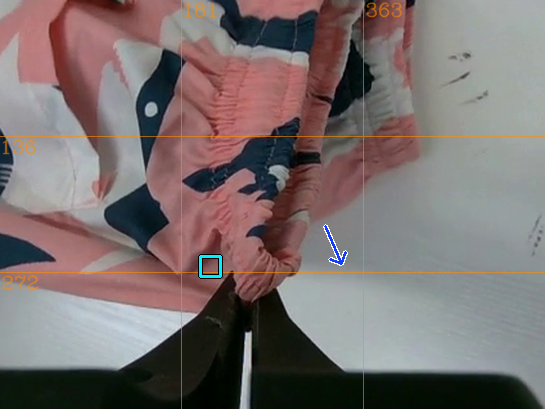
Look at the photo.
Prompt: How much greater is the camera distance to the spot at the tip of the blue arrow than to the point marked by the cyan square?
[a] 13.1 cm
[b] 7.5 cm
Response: a

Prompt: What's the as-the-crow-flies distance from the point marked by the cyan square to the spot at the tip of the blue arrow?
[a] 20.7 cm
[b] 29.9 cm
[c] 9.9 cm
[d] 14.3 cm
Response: d

